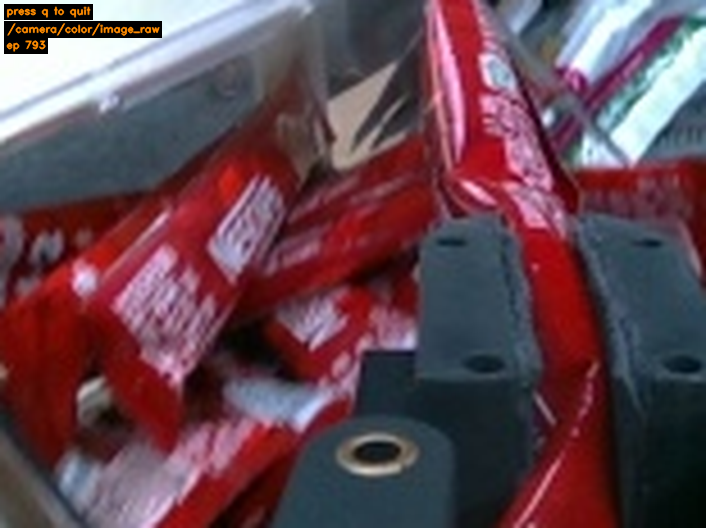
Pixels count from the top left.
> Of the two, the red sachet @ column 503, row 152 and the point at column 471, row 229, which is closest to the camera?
The point at column 471, row 229.
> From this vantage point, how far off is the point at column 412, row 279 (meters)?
About 0.18 m.
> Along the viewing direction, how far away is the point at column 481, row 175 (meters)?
About 0.12 m.
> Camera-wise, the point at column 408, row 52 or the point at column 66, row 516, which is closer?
The point at column 66, row 516.
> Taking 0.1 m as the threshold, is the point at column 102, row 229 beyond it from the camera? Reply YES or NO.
YES.
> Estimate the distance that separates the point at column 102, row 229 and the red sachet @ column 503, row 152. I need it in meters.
About 0.10 m.
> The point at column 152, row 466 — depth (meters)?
About 0.15 m.
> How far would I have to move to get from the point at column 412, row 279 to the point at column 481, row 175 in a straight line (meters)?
About 0.07 m.
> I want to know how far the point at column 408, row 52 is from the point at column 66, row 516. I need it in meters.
About 0.14 m.
